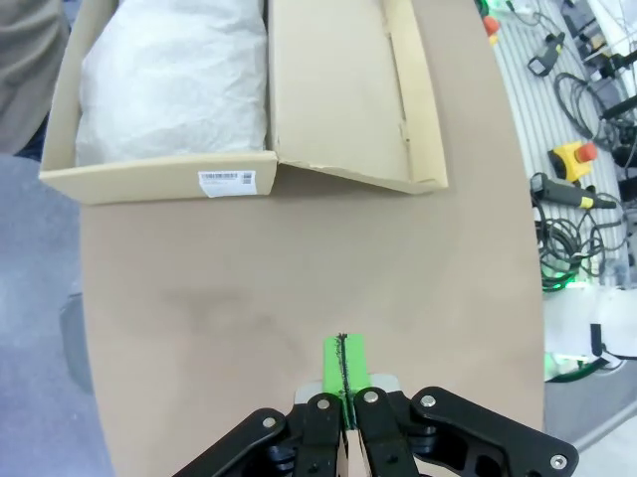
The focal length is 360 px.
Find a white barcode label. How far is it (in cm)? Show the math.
Pixel: (215, 183)
Opposite edges: (199, 184), (255, 184)
Apparent size = 255 - 199 = 56 px
Actual size ≈ 5.3 cm
Distance from the camera = focal length * actual size / apparent size = 360 * 5.3 / 56 = 34.1 cm
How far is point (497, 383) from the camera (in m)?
0.441
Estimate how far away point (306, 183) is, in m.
0.404
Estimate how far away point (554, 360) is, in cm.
58.1
